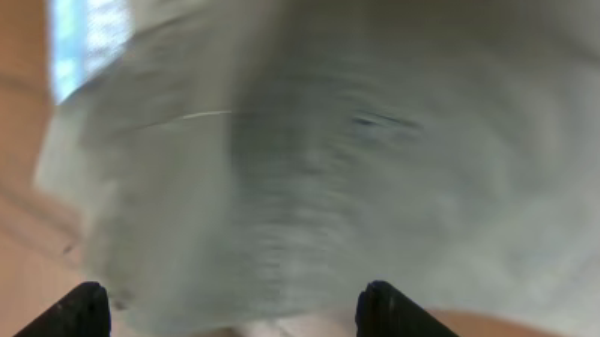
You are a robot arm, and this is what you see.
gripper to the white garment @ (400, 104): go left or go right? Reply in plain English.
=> In the photo, the white garment @ (400, 104) is found to the right of the gripper.
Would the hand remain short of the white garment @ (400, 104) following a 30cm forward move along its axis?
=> No
